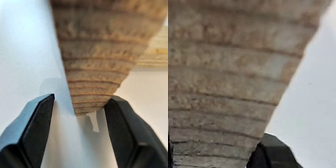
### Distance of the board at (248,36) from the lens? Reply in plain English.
In camera coordinates, the board at (248,36) has a depth of 5.8 centimetres.

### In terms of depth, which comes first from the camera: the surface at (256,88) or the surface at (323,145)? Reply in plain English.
Of the two, the surface at (256,88) and the surface at (323,145), the one nearest the camera is the surface at (256,88).

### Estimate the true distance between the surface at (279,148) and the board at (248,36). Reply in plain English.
The real-world distance between the surface at (279,148) and the board at (248,36) is approximately 3.6 centimetres.

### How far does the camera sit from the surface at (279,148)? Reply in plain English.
By my estimate, the surface at (279,148) is 7.4 centimetres from the camera.

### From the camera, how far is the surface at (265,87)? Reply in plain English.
The surface at (265,87) lies at roughly 6.3 centimetres from the camera.

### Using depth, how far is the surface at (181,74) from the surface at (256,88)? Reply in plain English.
The surface at (256,88) lies at a distance from the surface at (181,74) of about 2.0 centimetres.

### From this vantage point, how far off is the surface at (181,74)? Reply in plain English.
The distance from the camera to the surface at (181,74) is 6.1 centimetres.

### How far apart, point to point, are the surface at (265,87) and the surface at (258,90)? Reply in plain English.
Straight-line distance, the surface at (265,87) to the surface at (258,90): 0.2 centimetres.

